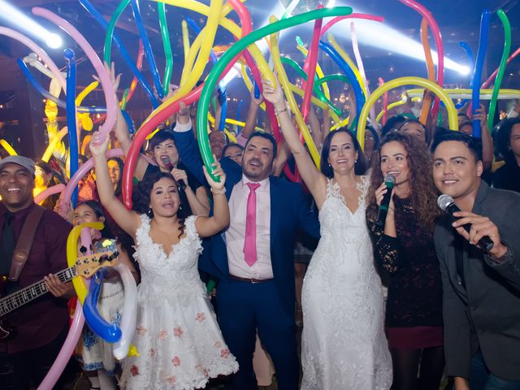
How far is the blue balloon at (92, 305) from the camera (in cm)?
216.6
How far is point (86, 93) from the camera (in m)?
4.848
